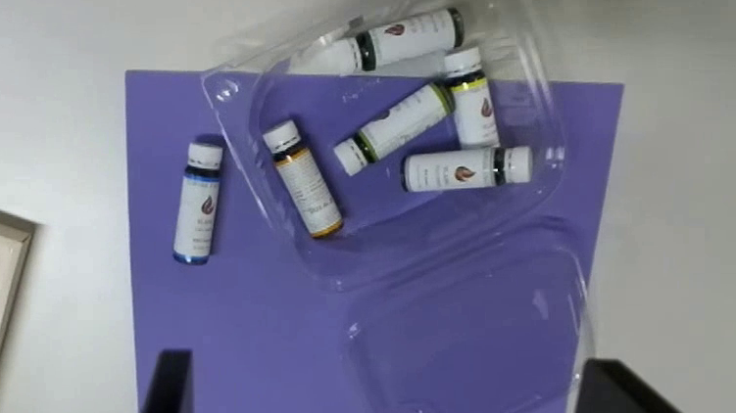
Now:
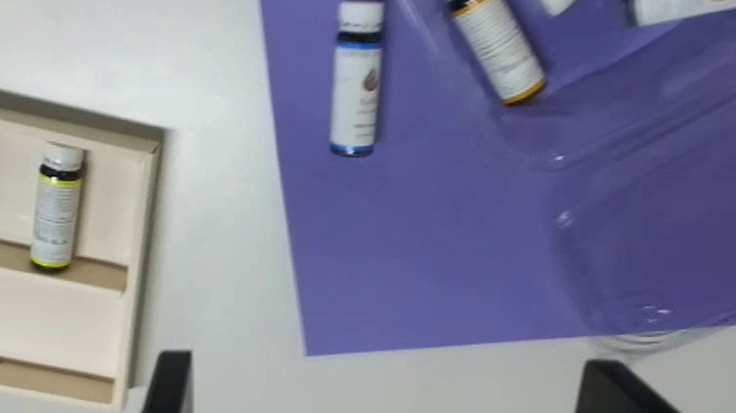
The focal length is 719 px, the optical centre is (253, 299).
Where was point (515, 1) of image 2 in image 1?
[322, 161]
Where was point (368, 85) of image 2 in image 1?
[205, 209]
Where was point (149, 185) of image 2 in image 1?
[16, 269]
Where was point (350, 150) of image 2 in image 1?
[188, 258]
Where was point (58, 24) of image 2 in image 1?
out of view
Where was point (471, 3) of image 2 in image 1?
[288, 158]
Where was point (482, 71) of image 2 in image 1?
[296, 210]
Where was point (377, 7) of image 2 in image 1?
[218, 150]
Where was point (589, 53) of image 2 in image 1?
[375, 207]
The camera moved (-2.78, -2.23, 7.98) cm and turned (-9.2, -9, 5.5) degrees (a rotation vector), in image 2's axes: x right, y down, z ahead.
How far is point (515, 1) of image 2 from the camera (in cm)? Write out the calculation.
Match in image 1: (322, 161)
Lens distortion: small
With the camera's turn undone = (322, 161) rotated by (9.2, 9, -5.5) degrees = (424, 18)
Shift in x = 424 − 515 = -91 px
Pixels from centre = 424 − 253 = 171 px
Depth = (focal length × move right − pixels from centre × move ahead) ÷ shift = (719 × (-2.78) − 171 × 7.98) ÷ (-91) = (-1998.82 − 1364.58) ÷ (-91) = -3363.4 ÷ (-91) = 37.0 cm
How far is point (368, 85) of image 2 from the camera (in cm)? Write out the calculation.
Match in image 1: (205, 209)
Lens distortion: small
With the camera's turn undone = (205, 209) rotated by (9.2, 9, -5.5) degrees = (304, 88)
Shift in x = 304 − 368 = -64 px
Pixels from centre = 304 − 253 = 51 px
Depth = (focal length × move right − pixels from centre × move ahead) ÷ shift = (719 × (-2.78) − 51 × 7.98) ÷ (-64) = (-1998.82 − 406.98) ÷ (-64) = -2405.8 ÷ (-64) = 37.6 cm
